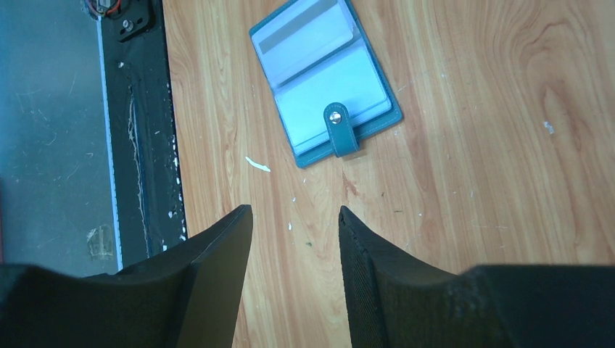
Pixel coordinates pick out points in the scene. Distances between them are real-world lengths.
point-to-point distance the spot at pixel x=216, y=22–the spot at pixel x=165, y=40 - 0.086 metres
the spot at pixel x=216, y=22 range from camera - 0.353 metres
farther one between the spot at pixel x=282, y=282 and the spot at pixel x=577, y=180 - the spot at pixel x=282, y=282
